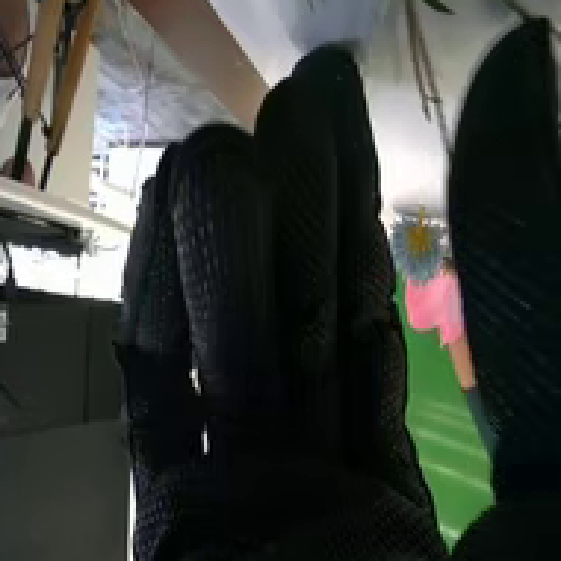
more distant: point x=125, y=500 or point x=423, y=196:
point x=125, y=500
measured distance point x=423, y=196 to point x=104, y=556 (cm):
78
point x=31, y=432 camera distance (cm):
61
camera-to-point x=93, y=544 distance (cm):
69
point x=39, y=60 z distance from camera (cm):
65
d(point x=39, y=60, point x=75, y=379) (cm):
36
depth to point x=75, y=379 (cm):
67
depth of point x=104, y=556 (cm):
70
